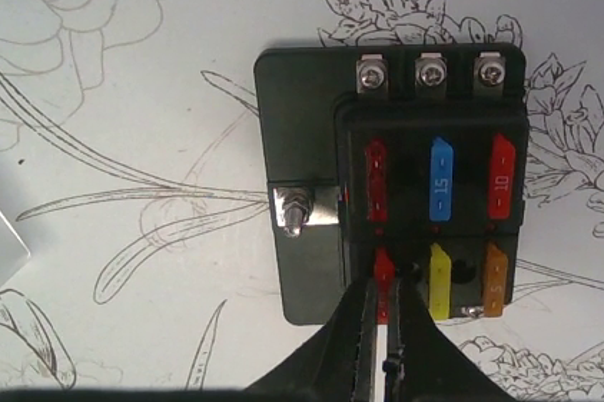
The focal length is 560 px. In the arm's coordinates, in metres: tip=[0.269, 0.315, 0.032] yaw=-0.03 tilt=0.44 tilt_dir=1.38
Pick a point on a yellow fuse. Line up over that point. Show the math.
Yellow fuse: at (438, 271)
Spot straight below the gripper: (363, 244)
Gap right in the picture ≈ 0.019 m
Gap up in the picture ≈ 0.006 m (measured in the arm's xy plane; from this camera angle, the point appears below the landing spot)
Picture right, in the arm's axes = (cos(yaw), sin(yaw)) = (cos(-0.03), sin(-0.03)) = (1.000, -0.030)
Picture up, in the arm's axes = (-sin(yaw), cos(yaw)) = (0.030, 1.000)
Move = gap right · picture right + gap up · picture up = 0.019 · (1.000, -0.030) + 0.006 · (0.030, 1.000) = (0.019, 0.005) m
New position = tip + move = (0.269, 0.315) + (0.019, 0.005) = (0.288, 0.320) m
Length of the move = √(0.019² + 0.005²) = 0.01965 m
Lined up already (within 0.02 m)? 0.01965 < 0.02, so yes
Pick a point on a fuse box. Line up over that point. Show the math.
Fuse box: at (394, 146)
Spot straight below the gripper: (363, 244)
Gap right in the picture ≈ 0.008 m
Gap up in the picture ≈ 0.038 m
Picture right, in the arm's axes = (cos(yaw), sin(yaw)) = (cos(-0.03), sin(-0.03)) = (1.000, -0.030)
Picture up, in the arm's axes = (-sin(yaw), cos(yaw)) = (0.030, 1.000)
Move = gap right · picture right + gap up · picture up = 0.008 · (1.000, -0.030) + 0.038 · (0.030, 1.000) = (0.009, 0.038) m
New position = tip + move = (0.269, 0.315) + (0.009, 0.038) = (0.278, 0.353) m
Length of the move = √(0.009² + 0.038²) = 0.039 m
Lined up already (within 0.02 m)? 0.039 ≥ 0.02, so no
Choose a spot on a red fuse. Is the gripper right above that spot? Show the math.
Red fuse: at (503, 149)
Spot straight below the gripper: (363, 244)
Gap right in the picture ≈ 0.035 m
Gap up in the picture ≈ 0.037 m
Picture right, in the arm's axes = (cos(yaw), sin(yaw)) = (cos(-0.03), sin(-0.03)) = (1.000, -0.030)
Picture up, in the arm's axes = (-sin(yaw), cos(yaw)) = (0.030, 1.000)
Move = gap right · picture right + gap up · picture up = 0.035 · (1.000, -0.030) + 0.037 · (0.030, 1.000) = (0.036, 0.036) m
New position = tip + move = (0.269, 0.315) + (0.036, 0.036) = (0.305, 0.351) m
Length of the move = √(0.036² + 0.036²) = 0.051 m
Lined up (within 0.02 m)? 0.051 ≥ 0.02, so no
